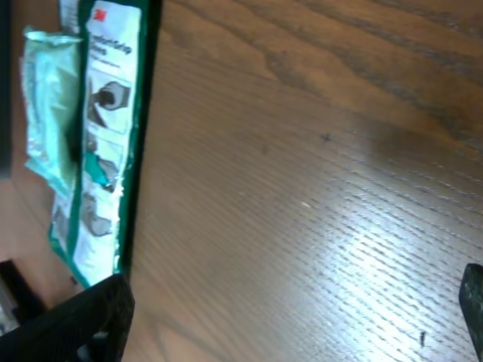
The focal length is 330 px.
Prompt: Robot, is the pale green wipes pack at [51, 64] under 40 cm from your finger tips? (Y/N)
Response: Y.

